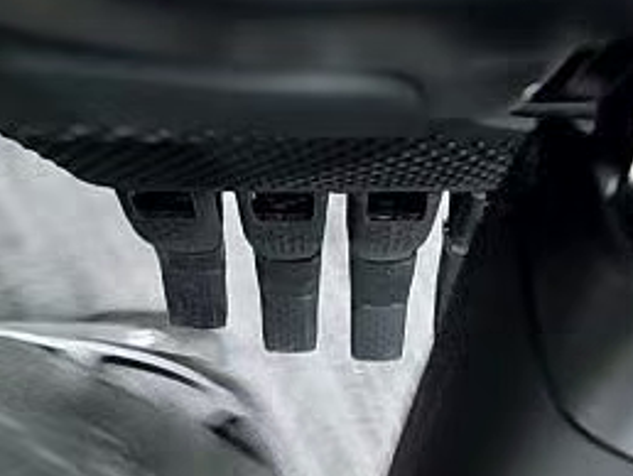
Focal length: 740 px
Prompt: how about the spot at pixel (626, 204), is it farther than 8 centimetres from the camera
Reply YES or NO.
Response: NO

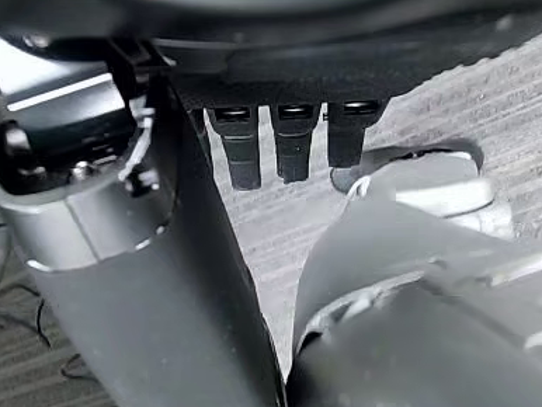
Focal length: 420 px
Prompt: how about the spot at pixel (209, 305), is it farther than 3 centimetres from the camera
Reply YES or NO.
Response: YES

